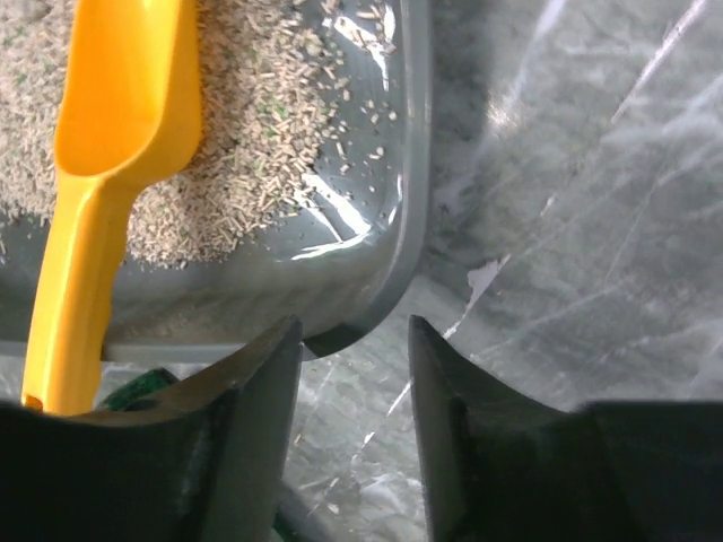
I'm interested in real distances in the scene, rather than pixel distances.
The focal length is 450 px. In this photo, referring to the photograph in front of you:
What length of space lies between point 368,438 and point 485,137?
0.520ft

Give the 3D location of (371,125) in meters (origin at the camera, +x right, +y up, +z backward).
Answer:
(0.000, 0.060, -0.186)

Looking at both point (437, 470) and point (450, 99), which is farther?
point (450, 99)

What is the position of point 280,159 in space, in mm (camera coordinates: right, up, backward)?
(-41, 50, -205)

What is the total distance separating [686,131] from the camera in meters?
0.151

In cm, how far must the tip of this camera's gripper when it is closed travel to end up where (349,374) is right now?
8.5

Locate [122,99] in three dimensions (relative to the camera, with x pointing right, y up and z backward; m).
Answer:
(-0.107, 0.073, -0.191)

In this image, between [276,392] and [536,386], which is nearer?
[276,392]

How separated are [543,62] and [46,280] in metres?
0.212

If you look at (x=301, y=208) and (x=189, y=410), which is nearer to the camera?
(x=189, y=410)

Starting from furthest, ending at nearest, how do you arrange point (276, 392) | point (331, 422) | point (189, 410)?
point (331, 422) > point (276, 392) > point (189, 410)

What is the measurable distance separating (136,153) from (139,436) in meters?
0.159

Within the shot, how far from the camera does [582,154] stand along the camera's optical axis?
0.164 meters

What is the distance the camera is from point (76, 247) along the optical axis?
0.175 m

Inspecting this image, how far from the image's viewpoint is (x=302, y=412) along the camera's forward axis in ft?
0.801

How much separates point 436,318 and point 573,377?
0.203 feet

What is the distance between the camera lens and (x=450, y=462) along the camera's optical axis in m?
0.063

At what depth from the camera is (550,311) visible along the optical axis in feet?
0.598

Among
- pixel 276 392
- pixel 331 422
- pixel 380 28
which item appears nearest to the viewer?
pixel 276 392

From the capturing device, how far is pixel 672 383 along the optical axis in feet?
0.564

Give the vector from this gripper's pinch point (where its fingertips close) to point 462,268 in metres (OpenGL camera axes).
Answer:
(0.045, 0.019, -0.042)

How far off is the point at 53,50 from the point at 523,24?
0.234m

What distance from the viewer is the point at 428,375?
0.316 feet

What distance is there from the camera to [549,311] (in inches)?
7.18

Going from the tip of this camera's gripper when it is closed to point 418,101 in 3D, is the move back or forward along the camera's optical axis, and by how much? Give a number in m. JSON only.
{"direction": "back", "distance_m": 0.028}

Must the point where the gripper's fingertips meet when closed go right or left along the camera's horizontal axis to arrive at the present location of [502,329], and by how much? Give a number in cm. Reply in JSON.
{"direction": "right", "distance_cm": 6.2}

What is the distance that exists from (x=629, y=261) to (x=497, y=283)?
0.164ft
